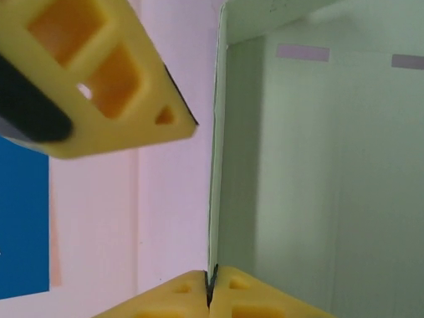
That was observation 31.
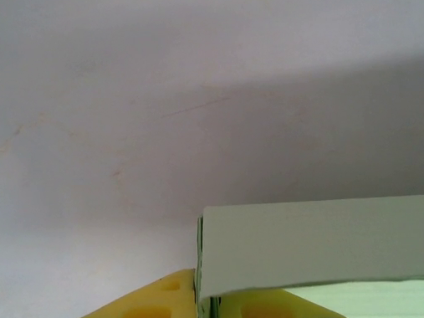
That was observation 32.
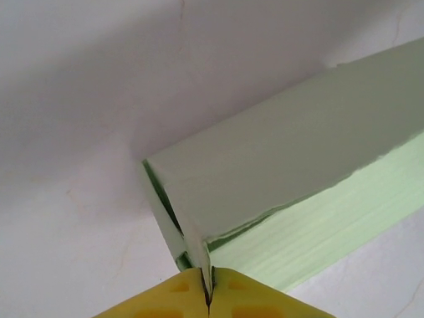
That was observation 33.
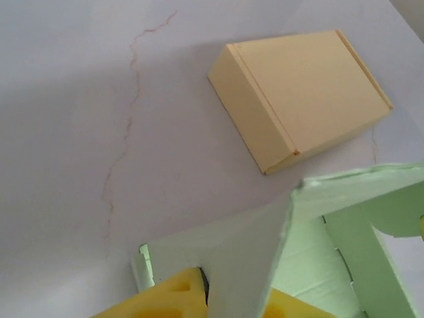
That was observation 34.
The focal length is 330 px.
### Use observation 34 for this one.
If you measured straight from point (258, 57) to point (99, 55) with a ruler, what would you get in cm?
12 centimeters

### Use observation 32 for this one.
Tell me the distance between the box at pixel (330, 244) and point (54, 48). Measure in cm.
Roughly 11 centimeters.

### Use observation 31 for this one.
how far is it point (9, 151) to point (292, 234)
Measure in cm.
Roughly 43 centimeters.

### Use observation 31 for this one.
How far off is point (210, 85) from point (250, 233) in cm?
22 centimeters

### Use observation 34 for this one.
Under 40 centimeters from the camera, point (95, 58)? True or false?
true

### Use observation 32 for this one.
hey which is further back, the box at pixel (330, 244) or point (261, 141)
Point (261, 141), it's more distant.

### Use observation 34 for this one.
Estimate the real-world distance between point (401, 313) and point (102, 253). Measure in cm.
They're about 20 centimeters apart.

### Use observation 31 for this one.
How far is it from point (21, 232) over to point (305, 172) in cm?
I get 44 centimeters.

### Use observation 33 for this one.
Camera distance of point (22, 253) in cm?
It's 19 centimeters away.

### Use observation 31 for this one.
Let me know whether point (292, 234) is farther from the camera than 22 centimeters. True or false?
false

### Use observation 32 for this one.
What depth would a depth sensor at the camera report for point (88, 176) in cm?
It's roughly 13 centimeters from the lens.

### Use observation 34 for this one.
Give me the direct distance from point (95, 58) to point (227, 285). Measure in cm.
It's about 23 centimeters.

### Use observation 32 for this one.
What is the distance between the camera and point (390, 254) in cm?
Depth: 7 centimeters.

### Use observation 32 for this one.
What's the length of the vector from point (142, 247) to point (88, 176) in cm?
About 3 centimeters, straight-line.

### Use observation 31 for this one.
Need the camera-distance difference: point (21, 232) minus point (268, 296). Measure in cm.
36 centimeters, approximately.

